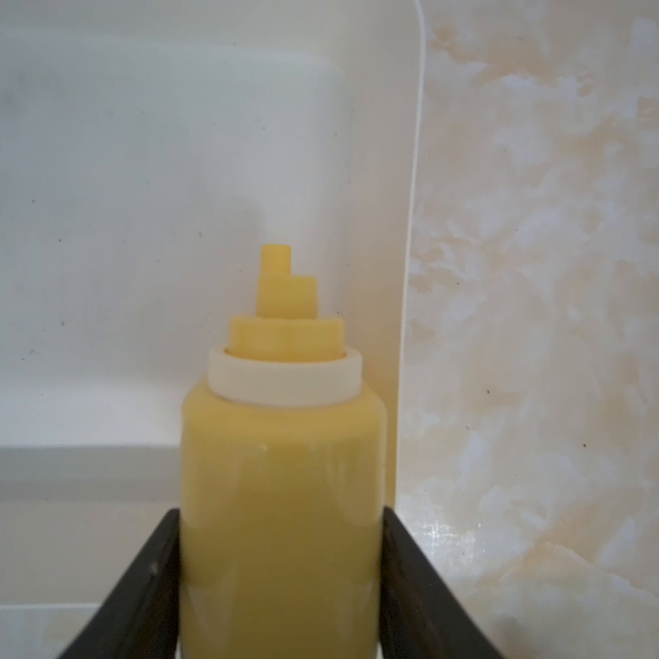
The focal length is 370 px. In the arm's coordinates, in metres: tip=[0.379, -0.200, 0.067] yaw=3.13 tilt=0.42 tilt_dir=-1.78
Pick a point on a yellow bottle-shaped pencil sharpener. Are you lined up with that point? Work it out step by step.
Yellow bottle-shaped pencil sharpener: at (281, 485)
Going straight down, the gripper lands at: (282, 530)
Offset right in the picture ~ -0.003 m
Offset up in the picture ~ 0.025 m
Picture right, in the arm's axes = (cos(yaw), sin(yaw)) = (cos(3.13), sin(3.13)) = (-1.000, 0.012)
Picture up, in the arm's axes = (-sin(yaw), cos(yaw)) = (-0.012, -1.000)
Move = offset right * picture right + offset up * picture up = -0.003 * (-1.000, 0.012) + 0.025 * (-0.012, -1.000) = (0.003, -0.025) m
Goal = tip + move = (0.379, -0.200) + (0.003, -0.025) = (0.382, -0.225) m
Length of the move = sqrt(0.003**2 + (-0.025)**2) = 0.025 m
Lined up (within 0.02 m)? 0.025 >= 0.02, so no
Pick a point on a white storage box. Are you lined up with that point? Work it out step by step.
White storage box: at (44, 199)
Going straight down, the gripper lands at: (282, 530)
Offset right in the picture ~ -0.083 m
Offset up in the picture ~ 0.090 m
Picture right, in the arm's axes = (cos(yaw), sin(yaw)) = (cos(3.13), sin(3.13)) = (-1.000, 0.012)
Picture up, in the arm's axes = (-sin(yaw), cos(yaw)) = (-0.012, -1.000)
Move = offset right * picture right + offset up * picture up = -0.083 * (-1.000, 0.012) + 0.090 * (-0.012, -1.000) = (0.082, -0.091) m
Goal = tip + move = (0.379, -0.200) + (0.082, -0.091) = (0.461, -0.291) m
Length of the move = sqrt(0.082**2 + (-0.091)**2) = 0.122 m
Lined up (within 0.02 m)? 0.122 >= 0.02, so no
